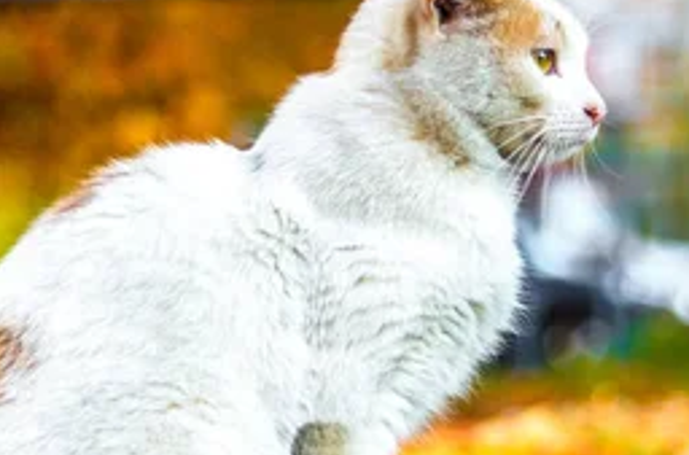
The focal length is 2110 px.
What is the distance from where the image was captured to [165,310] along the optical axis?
3872 mm

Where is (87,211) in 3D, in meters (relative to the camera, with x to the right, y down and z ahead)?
(-0.49, -0.03, 4.02)

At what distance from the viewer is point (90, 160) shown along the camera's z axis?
17972 millimetres

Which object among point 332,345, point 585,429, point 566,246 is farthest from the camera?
point 566,246

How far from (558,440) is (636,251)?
17337mm

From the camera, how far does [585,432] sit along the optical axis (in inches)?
402

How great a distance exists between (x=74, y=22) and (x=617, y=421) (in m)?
8.72

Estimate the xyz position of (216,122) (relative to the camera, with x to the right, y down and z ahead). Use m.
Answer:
(-1.05, -0.86, 17.30)

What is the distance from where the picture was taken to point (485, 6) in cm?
418

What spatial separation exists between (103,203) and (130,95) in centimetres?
1380

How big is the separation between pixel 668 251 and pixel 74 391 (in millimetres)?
27524

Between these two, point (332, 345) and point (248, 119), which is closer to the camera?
point (332, 345)

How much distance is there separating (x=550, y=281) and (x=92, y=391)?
17.0 m

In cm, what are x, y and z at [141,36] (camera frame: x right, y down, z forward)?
(-171, -161, 1768)

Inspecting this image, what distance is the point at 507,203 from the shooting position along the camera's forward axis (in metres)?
4.32

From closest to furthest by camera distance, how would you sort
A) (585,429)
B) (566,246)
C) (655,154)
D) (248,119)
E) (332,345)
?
(332,345) < (585,429) < (248,119) < (566,246) < (655,154)

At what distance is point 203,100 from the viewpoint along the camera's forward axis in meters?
17.3

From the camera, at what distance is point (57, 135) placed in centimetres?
1813

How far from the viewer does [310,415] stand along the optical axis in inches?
156

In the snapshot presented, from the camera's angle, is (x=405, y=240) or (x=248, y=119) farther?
(x=248, y=119)

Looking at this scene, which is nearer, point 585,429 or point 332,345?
point 332,345

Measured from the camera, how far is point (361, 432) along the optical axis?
3986 mm

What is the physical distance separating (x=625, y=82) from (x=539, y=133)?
3202cm
